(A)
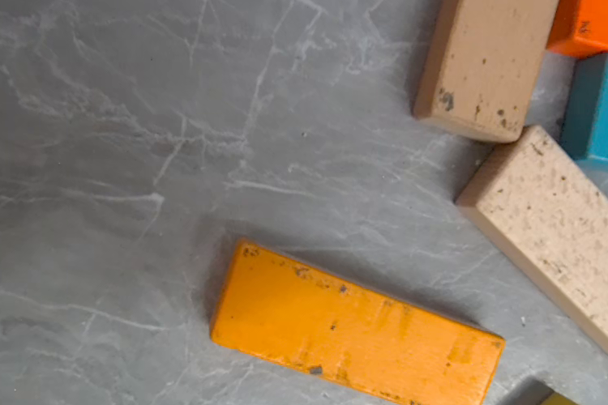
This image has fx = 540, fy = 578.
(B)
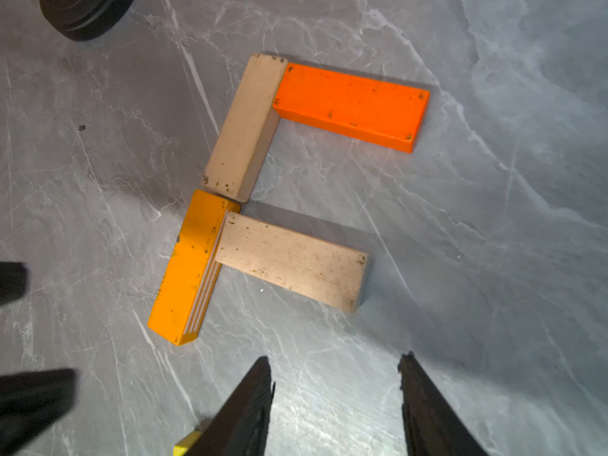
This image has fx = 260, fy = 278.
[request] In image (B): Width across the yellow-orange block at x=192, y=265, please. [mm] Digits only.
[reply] 32
